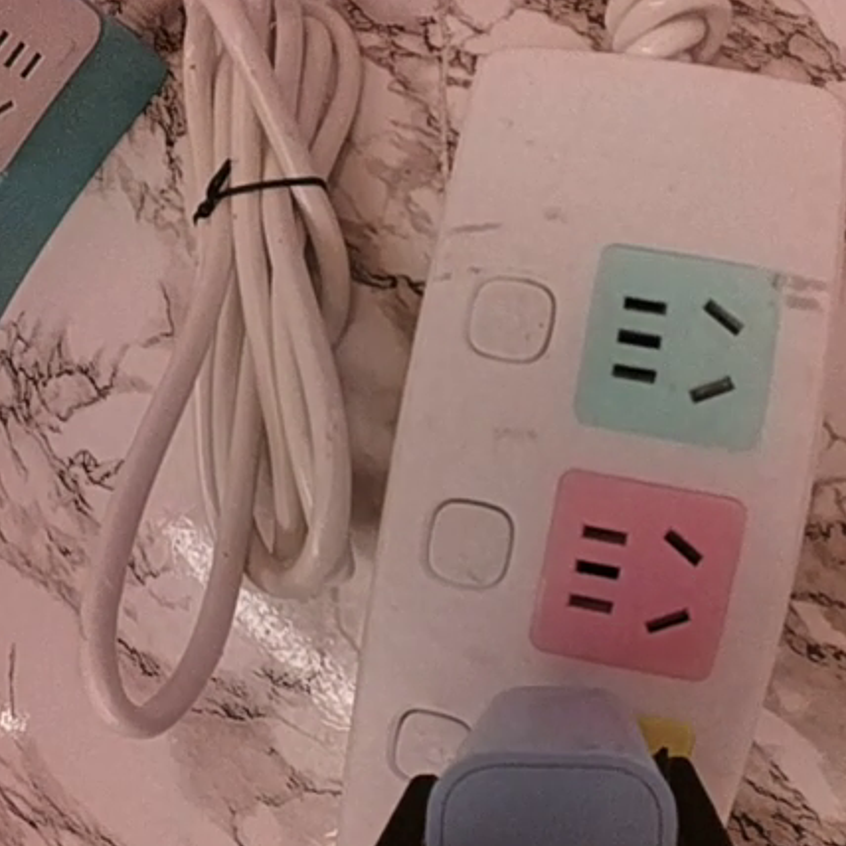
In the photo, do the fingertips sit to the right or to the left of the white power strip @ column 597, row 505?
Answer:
left
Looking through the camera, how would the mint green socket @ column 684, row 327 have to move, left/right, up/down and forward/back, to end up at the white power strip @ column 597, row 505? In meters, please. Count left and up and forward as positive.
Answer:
(+0.016, -0.031, +0.002)
